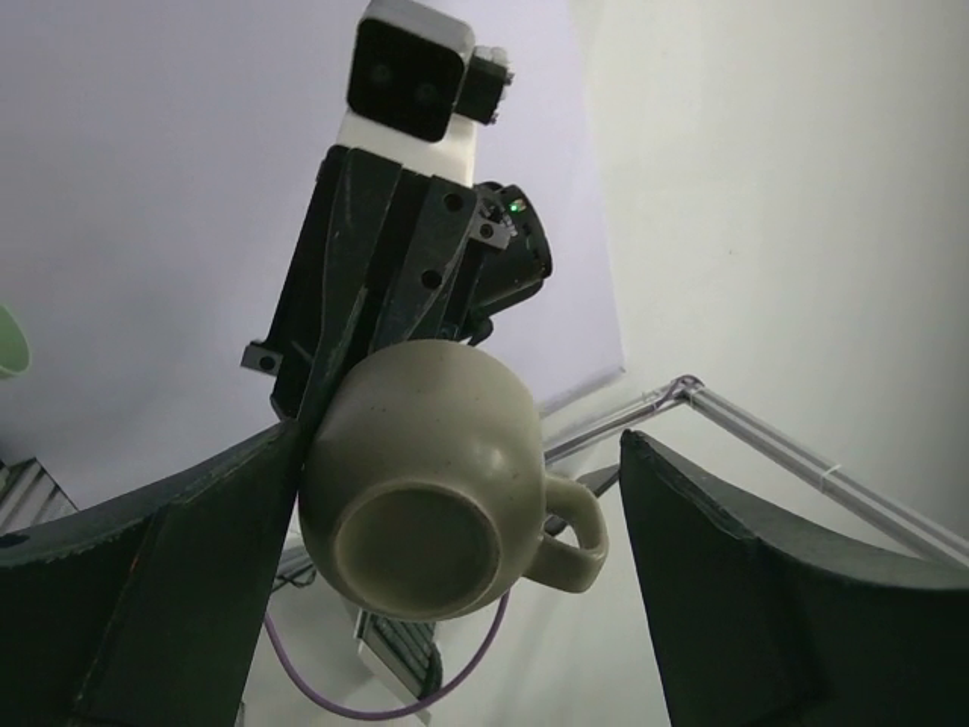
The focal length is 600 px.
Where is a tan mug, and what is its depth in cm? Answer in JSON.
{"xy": [429, 492], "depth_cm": 12.4}
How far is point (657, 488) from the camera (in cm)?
11.4
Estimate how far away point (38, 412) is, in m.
0.734
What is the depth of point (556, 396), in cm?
106.0
